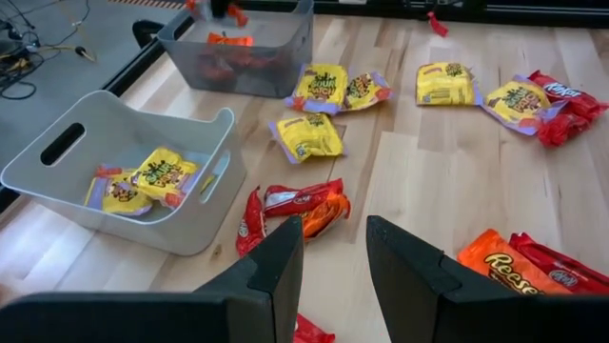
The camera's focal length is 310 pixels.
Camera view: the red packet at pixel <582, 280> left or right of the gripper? right
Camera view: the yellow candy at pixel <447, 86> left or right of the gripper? right
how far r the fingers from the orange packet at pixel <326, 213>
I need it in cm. 17.6 centimetres
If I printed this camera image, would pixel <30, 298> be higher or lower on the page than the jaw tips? lower
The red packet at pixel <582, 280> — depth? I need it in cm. 23.8 centimetres
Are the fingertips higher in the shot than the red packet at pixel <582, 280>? yes
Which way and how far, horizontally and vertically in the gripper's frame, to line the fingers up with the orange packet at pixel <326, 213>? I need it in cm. right: 0.7 centimetres; down: 7.6 centimetres
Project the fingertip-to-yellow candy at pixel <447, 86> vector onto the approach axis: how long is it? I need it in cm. 31.4 centimetres
